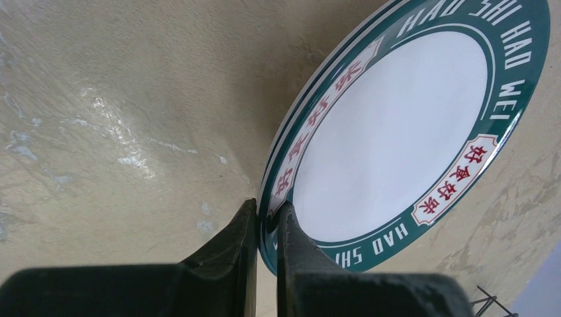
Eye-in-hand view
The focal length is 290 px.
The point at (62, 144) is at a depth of 5.8 inches.
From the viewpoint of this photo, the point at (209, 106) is 6.2 inches away.
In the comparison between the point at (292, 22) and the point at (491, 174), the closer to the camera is the point at (292, 22).
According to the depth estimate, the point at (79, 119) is 5.6 inches from the camera.
